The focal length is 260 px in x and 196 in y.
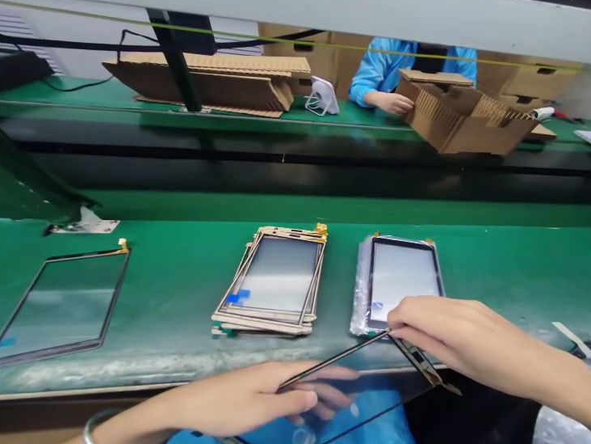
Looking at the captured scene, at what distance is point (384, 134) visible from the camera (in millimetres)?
1072

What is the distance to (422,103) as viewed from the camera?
34.29 inches

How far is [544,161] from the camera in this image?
1012 millimetres

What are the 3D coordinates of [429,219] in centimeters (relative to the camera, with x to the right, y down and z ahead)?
(35.3, -0.7, 63.6)

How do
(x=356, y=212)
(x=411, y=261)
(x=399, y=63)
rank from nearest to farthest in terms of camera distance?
(x=411, y=261)
(x=356, y=212)
(x=399, y=63)

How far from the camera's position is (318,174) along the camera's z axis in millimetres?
1261

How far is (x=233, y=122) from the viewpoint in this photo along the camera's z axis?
3.394ft

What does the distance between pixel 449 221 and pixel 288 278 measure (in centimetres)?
48.6

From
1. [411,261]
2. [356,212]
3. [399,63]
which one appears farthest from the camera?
[399,63]

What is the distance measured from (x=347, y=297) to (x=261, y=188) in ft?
3.412

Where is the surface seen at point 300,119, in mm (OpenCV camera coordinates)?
(20, -536, 1000)

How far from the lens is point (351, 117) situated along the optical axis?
1.054 m

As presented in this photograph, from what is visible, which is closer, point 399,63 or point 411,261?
point 411,261

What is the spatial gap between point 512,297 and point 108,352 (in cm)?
65.3

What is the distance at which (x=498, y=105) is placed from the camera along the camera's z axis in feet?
2.827

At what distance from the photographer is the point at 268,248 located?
1.551ft

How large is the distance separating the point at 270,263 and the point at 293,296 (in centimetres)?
8.3

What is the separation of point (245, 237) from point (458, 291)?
429mm

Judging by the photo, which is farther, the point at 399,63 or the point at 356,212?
the point at 399,63

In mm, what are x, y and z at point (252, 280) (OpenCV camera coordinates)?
(-64, 121, 426)

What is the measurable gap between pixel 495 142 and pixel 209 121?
3.460 feet

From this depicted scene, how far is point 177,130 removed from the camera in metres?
1.114
